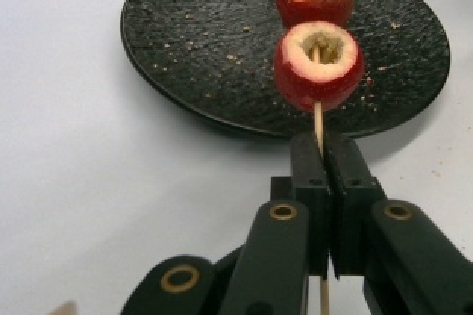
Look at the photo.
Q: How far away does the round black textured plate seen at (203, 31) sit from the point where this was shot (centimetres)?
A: 21.0 cm
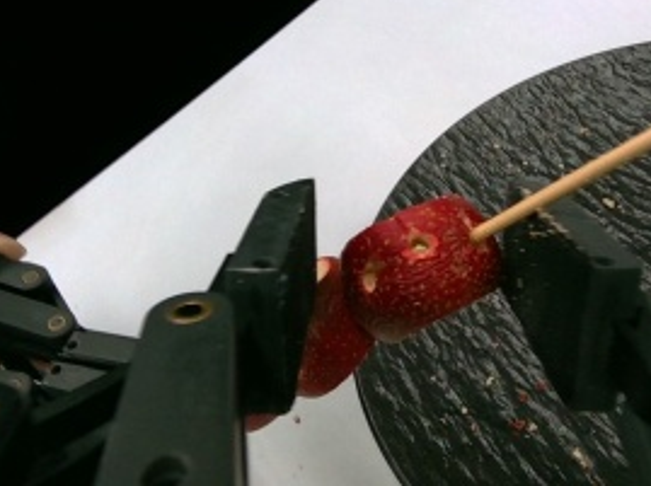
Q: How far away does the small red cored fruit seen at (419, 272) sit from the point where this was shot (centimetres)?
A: 9.2 cm
